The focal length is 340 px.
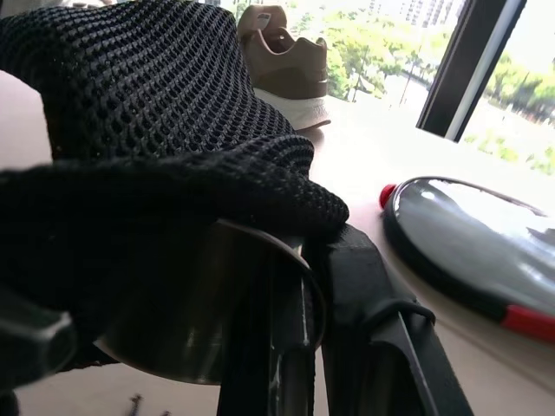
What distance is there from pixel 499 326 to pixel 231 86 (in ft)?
0.73

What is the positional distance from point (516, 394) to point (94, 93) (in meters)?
0.23

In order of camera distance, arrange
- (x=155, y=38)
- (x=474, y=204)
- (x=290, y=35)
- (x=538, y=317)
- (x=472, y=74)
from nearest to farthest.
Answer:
(x=155, y=38), (x=538, y=317), (x=474, y=204), (x=290, y=35), (x=472, y=74)

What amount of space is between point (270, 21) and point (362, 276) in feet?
1.45

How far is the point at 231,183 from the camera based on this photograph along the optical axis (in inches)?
2.40

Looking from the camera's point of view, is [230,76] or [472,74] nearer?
[230,76]

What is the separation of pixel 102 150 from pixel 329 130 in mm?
431

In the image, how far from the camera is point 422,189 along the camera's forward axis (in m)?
0.31

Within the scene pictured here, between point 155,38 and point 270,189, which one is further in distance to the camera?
point 155,38

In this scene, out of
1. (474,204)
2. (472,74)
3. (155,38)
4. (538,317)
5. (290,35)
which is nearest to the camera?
(155,38)

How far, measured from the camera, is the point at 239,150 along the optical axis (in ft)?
0.24

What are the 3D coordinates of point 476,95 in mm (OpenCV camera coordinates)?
(395, -219, 659)

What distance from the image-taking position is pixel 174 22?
96mm

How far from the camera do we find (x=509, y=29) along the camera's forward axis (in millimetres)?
658

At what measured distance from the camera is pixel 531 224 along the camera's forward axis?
29.3 cm

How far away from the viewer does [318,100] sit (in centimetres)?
39.4

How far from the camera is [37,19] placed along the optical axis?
2.81 inches

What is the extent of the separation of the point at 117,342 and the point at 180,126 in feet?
0.19

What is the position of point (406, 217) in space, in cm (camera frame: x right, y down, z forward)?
(10.8, 0.7, 27.6)

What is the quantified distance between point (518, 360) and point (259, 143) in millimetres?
208

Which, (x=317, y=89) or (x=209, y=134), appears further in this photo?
(x=317, y=89)

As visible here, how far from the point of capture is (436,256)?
0.799 feet

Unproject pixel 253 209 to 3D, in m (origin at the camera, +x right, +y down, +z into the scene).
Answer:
(-0.003, 0.000, 0.062)
